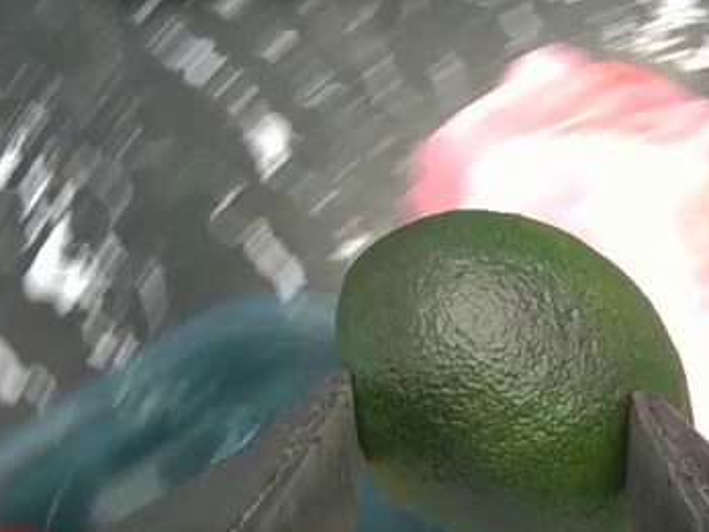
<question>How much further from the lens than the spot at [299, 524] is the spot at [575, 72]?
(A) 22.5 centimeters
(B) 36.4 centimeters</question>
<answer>(B)</answer>
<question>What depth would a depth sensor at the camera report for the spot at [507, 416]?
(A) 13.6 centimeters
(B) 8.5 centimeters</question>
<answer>(A)</answer>
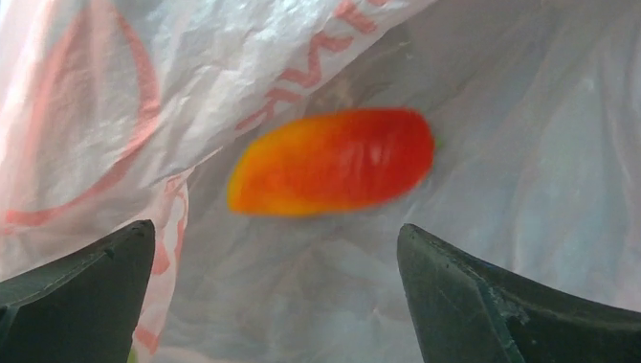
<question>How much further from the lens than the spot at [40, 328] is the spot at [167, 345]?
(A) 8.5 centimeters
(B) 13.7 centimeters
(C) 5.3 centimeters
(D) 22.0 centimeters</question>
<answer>(D)</answer>
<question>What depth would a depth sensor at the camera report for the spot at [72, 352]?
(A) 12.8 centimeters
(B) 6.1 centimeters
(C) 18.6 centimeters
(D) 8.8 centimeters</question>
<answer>(D)</answer>
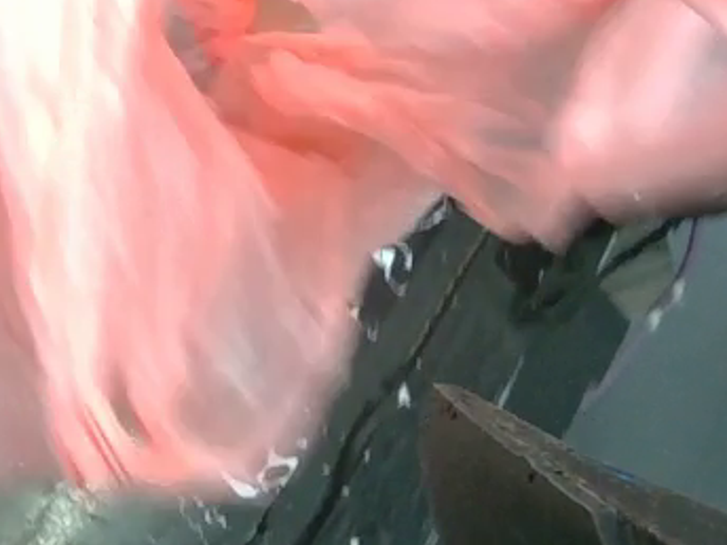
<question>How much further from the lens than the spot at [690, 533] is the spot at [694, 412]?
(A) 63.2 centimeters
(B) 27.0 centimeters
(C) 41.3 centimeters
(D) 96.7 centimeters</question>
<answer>(A)</answer>
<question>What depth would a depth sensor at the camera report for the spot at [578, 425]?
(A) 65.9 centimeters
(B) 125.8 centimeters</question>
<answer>(A)</answer>
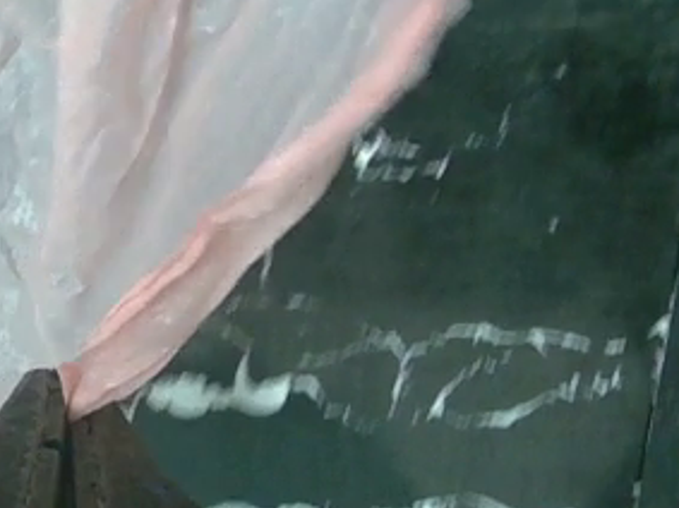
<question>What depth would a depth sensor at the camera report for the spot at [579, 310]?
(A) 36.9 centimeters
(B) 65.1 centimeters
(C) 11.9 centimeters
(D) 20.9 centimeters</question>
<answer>(D)</answer>
